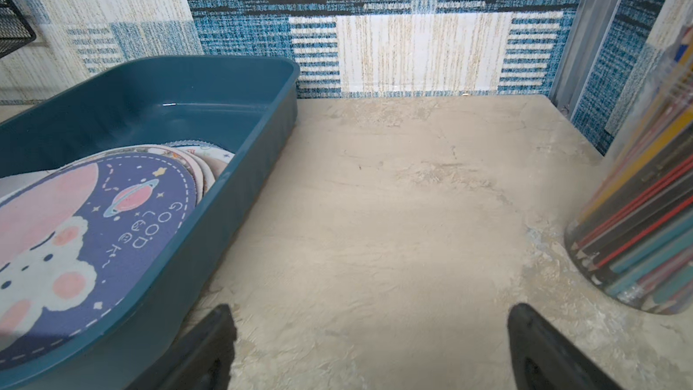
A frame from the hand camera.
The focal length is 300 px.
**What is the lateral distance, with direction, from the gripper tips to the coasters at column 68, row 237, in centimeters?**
I need to move sideways to line up with the coasters at column 68, row 237, and the move is 22.8 centimeters left.

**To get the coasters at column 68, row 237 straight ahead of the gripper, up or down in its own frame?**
In the gripper's frame, pointing straight at the coasters at column 68, row 237 requires the gripper to move down.

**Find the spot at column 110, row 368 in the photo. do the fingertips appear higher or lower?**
The fingertips are higher in the photo.

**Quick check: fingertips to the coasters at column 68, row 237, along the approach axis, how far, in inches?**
Moving straight along its axis, the tool tip reaches the level of the coasters at column 68, row 237 after 4.3 inches.

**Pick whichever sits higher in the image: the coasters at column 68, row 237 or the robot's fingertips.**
The coasters at column 68, row 237 is higher in the image.

